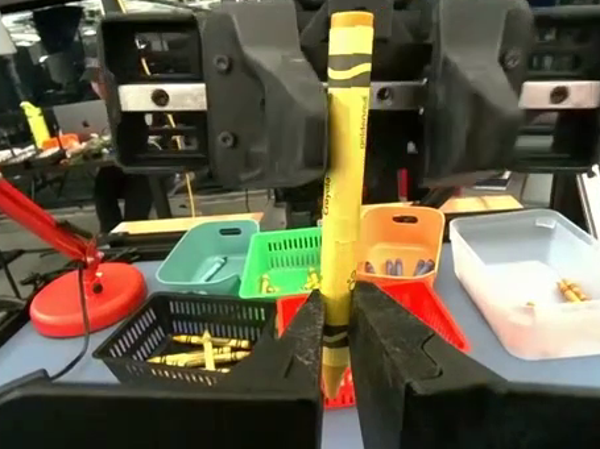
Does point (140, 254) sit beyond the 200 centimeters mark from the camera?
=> no
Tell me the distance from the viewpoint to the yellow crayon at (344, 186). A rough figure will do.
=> Somewhere near 9 centimeters.
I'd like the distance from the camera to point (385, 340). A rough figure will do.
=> It's roughly 7 centimeters from the lens.
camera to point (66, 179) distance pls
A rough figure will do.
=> Maybe 356 centimeters.
